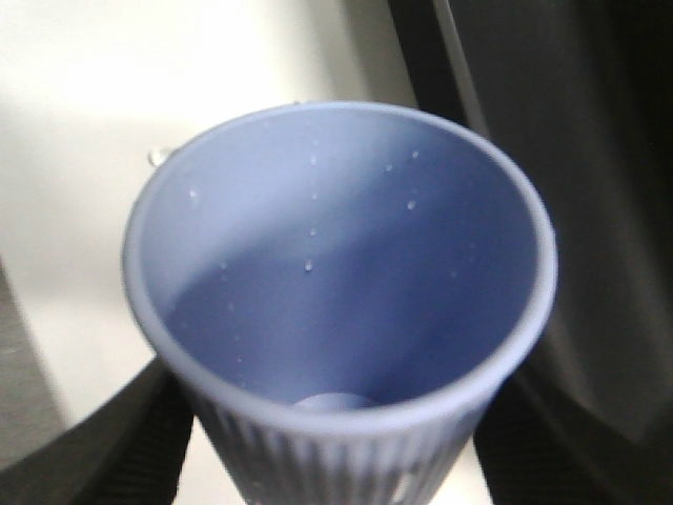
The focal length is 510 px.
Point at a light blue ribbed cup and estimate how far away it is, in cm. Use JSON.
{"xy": [344, 260], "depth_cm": 14.9}
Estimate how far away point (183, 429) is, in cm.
11.0
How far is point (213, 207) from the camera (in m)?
0.123
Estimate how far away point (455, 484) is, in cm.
6.5
